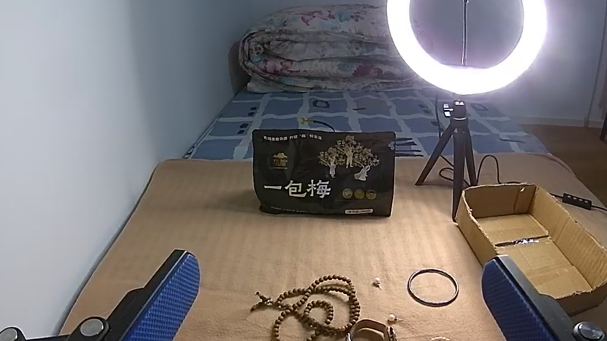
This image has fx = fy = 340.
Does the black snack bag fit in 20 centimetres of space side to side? yep
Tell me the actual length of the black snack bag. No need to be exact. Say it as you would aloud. twenty-three centimetres
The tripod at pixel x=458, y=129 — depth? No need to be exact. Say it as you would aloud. fifty-seven centimetres
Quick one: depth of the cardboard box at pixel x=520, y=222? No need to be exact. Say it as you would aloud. fifty-four centimetres
